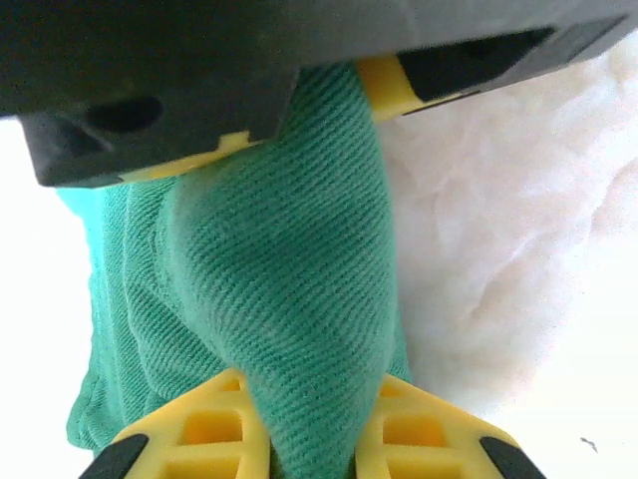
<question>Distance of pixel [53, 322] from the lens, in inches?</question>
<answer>Looks like 9.6 in.</answer>
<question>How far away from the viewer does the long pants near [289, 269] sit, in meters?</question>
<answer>About 0.059 m.</answer>
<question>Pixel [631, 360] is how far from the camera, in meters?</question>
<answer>0.097 m, roughly.</answer>
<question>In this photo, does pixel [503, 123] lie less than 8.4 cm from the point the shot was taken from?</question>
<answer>No</answer>
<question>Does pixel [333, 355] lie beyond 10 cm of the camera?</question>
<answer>No</answer>
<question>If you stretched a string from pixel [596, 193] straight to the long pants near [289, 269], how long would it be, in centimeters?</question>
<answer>About 8.7 cm.</answer>
